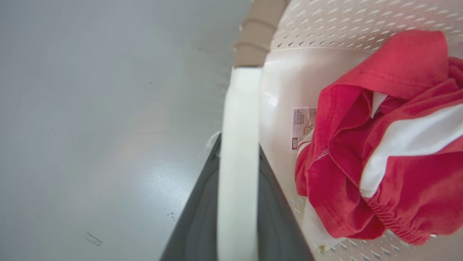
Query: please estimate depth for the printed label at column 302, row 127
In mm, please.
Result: Roughly 181 millimetres.
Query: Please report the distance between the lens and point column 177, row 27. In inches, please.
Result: I'd say 7.0 inches.
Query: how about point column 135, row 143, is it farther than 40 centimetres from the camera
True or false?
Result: false
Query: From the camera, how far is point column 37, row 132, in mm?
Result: Roughly 168 millimetres.
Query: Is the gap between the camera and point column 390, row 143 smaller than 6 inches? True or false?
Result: true
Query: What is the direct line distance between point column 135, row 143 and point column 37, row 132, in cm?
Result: Just about 9.3 centimetres.
